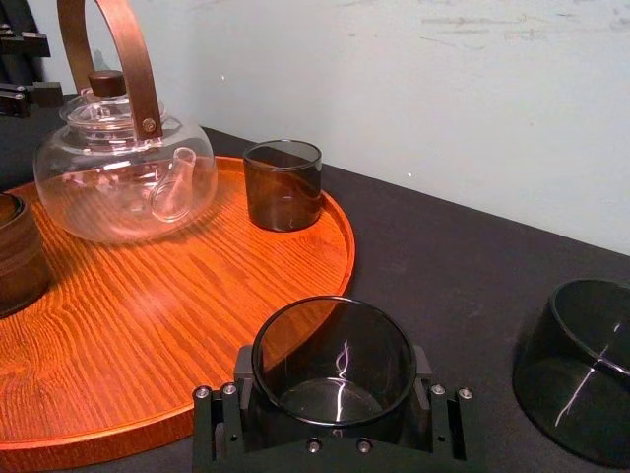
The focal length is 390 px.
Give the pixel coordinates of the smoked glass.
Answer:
(333,339)

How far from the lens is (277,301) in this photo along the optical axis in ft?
0.865

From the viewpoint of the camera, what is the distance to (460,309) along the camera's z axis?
0.862ft

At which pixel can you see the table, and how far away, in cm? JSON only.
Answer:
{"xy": [464, 267], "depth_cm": 30.4}

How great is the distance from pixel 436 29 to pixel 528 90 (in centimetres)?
9.9

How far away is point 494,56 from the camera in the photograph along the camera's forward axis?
331 millimetres

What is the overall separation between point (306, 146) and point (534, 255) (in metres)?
0.214

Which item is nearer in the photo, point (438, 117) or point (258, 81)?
point (438, 117)

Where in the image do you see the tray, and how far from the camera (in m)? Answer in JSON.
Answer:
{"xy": [197, 286], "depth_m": 0.275}

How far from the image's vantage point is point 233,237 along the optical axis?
0.328 meters

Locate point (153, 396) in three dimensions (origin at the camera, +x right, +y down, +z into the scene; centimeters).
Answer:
(-8.5, 8.0, 19.9)

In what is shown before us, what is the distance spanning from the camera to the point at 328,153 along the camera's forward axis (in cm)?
48.6

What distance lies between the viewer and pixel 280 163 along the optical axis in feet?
1.130

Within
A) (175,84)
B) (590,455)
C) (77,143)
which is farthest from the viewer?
(175,84)

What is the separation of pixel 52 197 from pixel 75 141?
4.6 cm

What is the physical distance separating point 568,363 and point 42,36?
46.7cm

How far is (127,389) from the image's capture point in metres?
0.203

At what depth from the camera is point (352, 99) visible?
0.432 metres

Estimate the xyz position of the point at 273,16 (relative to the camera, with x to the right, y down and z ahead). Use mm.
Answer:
(-51, -265, 451)

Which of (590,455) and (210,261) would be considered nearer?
(590,455)
